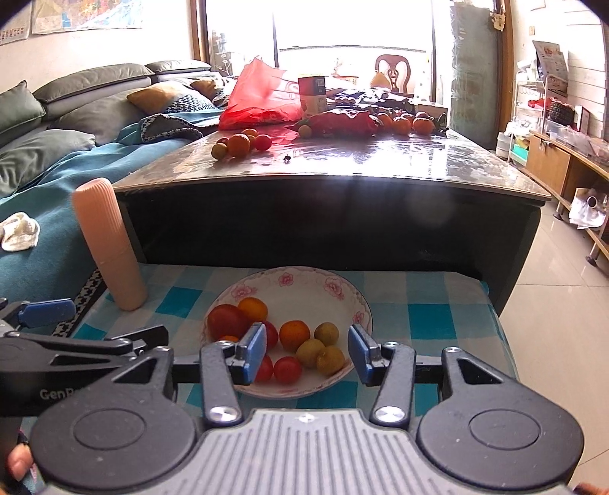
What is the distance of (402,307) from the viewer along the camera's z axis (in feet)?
1.095

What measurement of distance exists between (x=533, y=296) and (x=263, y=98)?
1026mm

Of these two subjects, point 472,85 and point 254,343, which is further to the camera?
point 472,85

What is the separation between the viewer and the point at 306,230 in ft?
1.194

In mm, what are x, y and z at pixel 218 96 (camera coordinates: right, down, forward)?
(-540, -1039, 1477)

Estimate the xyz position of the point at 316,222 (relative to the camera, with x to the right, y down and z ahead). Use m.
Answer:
(0.014, -0.053, 0.354)

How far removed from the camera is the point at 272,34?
7.343 ft

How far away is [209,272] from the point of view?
42.2cm

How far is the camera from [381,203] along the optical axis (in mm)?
323

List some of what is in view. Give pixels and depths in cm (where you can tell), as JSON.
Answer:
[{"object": "white flowered bowl", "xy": [354, 301], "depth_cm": 31.3}, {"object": "tiled floor", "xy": [552, 285]}, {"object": "can", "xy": [312, 95], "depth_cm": 58.4}, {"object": "red packet", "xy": [338, 121], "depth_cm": 46.2}, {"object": "ribbed peach-coloured cylinder", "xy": [108, 244], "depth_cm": 29.3}, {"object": "red plastic bag", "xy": [263, 95], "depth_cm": 64.9}]

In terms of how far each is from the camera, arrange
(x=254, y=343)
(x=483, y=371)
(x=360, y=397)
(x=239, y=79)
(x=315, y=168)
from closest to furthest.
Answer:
(x=483, y=371) → (x=254, y=343) → (x=360, y=397) → (x=315, y=168) → (x=239, y=79)

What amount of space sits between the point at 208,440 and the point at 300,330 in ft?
0.783

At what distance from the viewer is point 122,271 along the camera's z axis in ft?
1.057

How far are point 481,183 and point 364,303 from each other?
199mm

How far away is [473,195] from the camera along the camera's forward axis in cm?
28.8

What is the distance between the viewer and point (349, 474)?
0.132ft

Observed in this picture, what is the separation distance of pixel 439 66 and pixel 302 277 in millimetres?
2728

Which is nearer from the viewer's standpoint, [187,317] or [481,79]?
[187,317]
